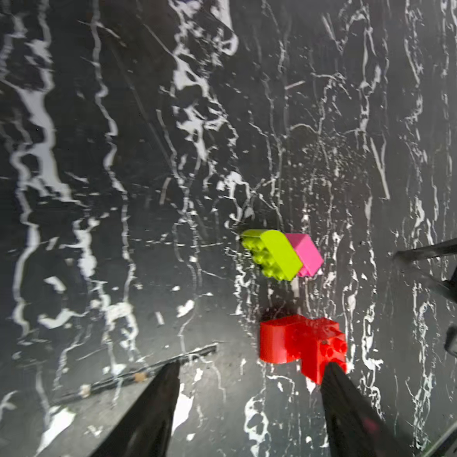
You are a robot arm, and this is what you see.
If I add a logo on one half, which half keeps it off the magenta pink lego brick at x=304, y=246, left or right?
Left
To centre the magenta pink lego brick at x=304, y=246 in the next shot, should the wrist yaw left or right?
Right
